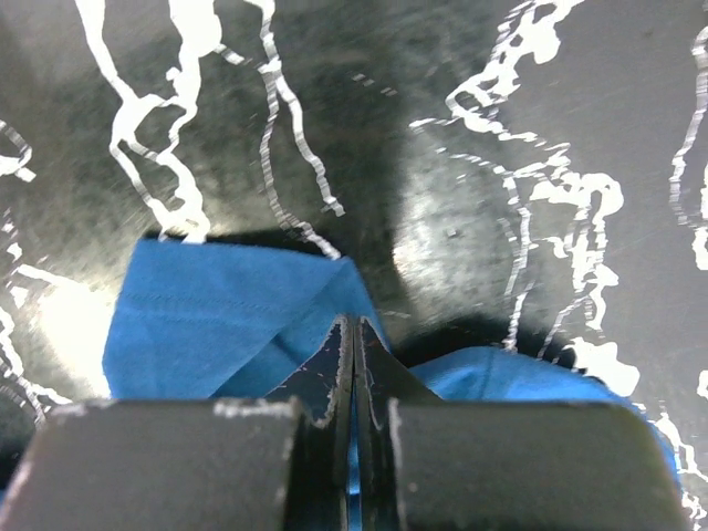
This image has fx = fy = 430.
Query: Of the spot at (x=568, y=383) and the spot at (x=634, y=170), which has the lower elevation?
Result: the spot at (x=634, y=170)
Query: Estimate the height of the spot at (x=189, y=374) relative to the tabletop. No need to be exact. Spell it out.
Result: three centimetres
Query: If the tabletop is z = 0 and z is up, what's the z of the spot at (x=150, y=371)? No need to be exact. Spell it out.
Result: two centimetres
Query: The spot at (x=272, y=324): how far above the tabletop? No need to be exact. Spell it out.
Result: two centimetres
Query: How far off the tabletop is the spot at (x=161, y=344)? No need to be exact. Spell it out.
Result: two centimetres
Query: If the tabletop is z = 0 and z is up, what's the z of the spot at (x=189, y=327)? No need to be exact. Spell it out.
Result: two centimetres
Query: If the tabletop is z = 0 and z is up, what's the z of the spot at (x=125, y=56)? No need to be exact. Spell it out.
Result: zero centimetres
